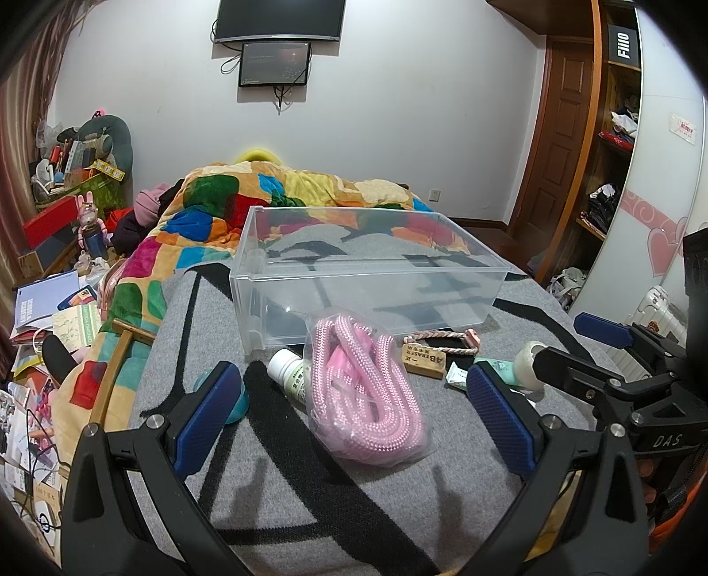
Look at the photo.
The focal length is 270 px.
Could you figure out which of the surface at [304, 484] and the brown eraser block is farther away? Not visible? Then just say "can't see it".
brown eraser block
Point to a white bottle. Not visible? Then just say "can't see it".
[290, 377]
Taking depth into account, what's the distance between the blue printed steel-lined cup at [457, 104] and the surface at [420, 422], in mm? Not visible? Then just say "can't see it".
can't see it
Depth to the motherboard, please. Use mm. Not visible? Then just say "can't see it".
can't see it
